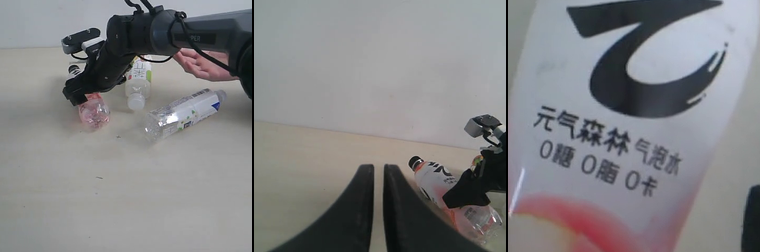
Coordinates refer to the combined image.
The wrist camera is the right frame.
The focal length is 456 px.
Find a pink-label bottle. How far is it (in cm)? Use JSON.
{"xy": [637, 118], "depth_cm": 11.0}
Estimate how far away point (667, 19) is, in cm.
11.3
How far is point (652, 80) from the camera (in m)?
0.111
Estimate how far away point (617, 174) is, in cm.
10.7
